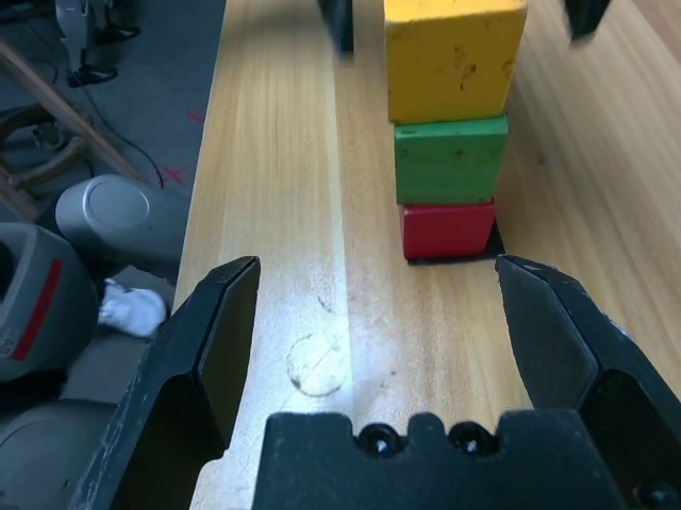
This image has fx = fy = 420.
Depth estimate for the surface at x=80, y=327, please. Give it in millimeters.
377 mm
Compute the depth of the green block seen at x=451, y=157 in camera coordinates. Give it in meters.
0.154 m
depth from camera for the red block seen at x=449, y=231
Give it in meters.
0.190 m
